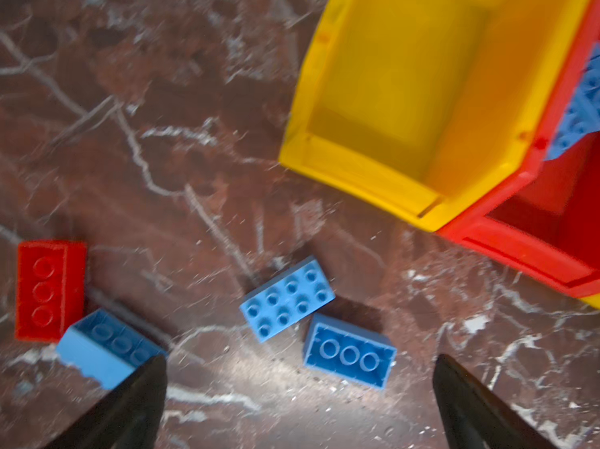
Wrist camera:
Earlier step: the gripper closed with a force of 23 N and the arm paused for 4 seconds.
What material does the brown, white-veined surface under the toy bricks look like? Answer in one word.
Marble
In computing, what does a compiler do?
A compiler translates source code written by a programmer into a lower-level form, such as machine code, that a computer can run.
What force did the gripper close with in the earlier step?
The gripper closed with a force of 23 N.
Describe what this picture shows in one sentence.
Blue and red toy bricks lie on a brown veined surface beside an open yellow and red container, with dark gripper fingers at the bottom edge.
